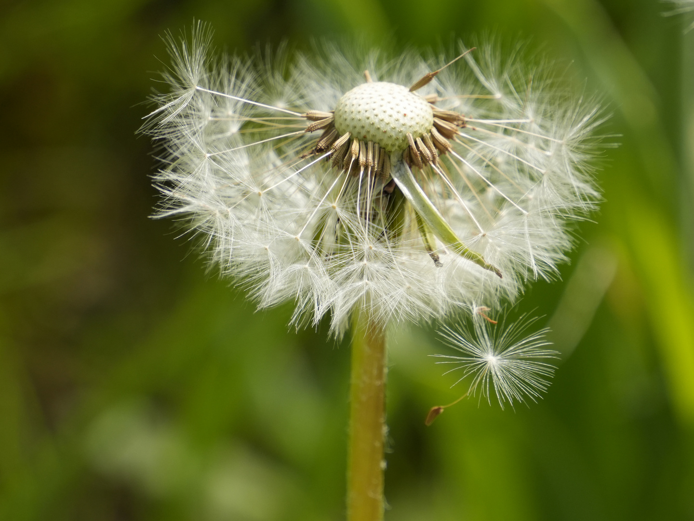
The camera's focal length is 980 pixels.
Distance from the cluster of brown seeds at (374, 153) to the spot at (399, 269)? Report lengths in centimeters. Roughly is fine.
Somewhere around 1 cm.

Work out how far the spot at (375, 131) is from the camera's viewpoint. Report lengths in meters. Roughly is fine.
Looks like 0.09 m.

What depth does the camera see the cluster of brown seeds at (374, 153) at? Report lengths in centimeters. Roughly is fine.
Looks like 9 cm.

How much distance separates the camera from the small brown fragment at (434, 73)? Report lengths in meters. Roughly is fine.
About 0.10 m.

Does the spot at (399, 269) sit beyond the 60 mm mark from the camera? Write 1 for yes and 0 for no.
1

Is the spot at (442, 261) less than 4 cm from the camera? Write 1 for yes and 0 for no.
0

